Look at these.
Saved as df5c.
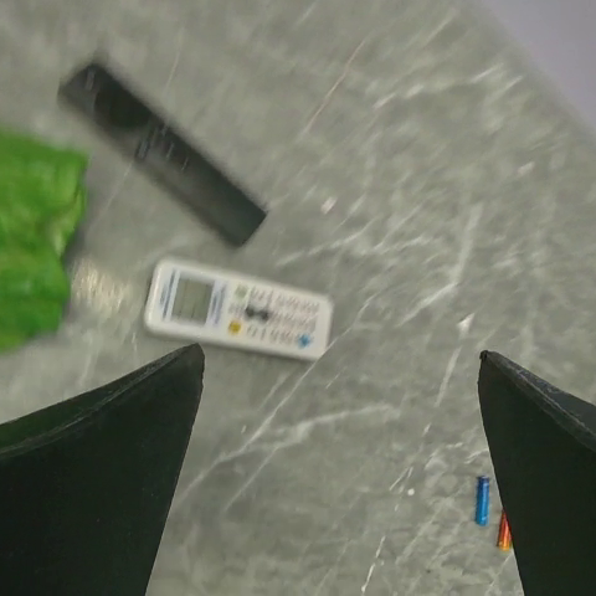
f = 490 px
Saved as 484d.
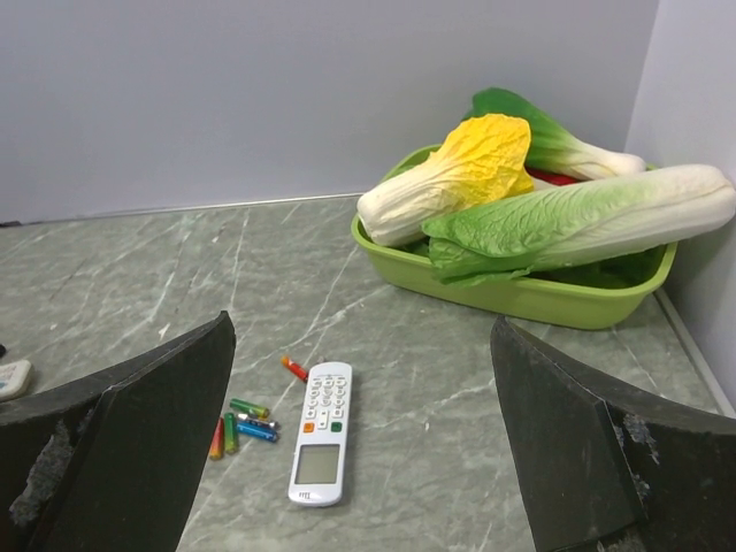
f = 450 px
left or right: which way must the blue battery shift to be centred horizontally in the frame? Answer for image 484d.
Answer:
right
